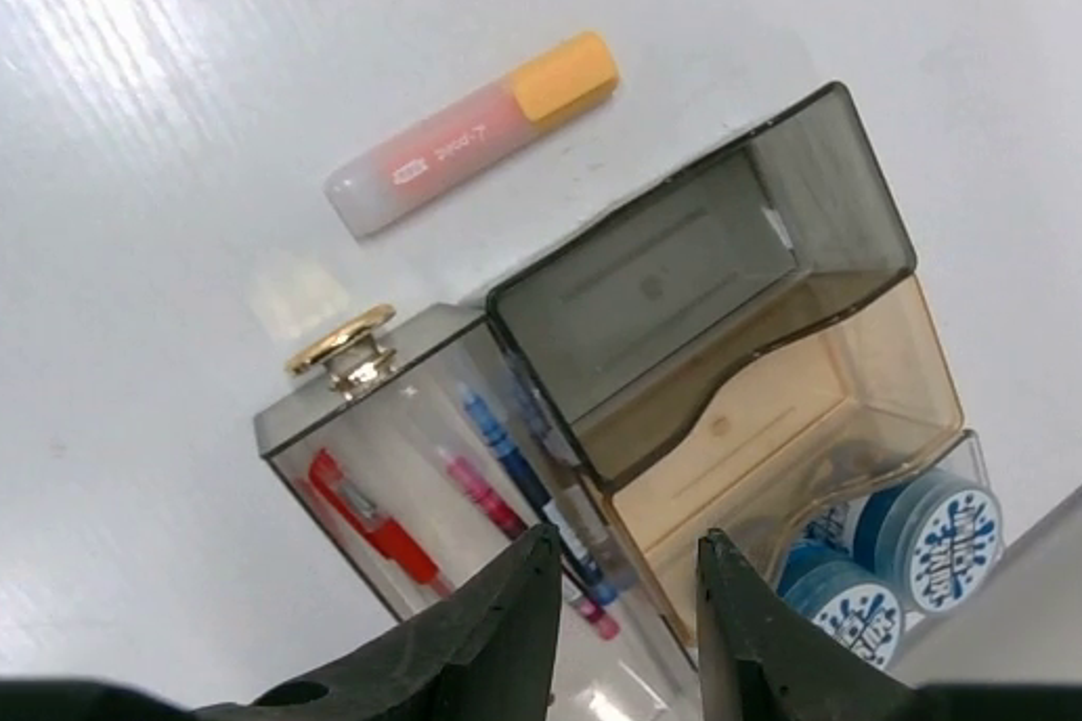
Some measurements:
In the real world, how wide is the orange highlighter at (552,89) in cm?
approximately 2.4 centimeters
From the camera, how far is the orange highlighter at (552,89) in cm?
approximately 30.0 centimeters
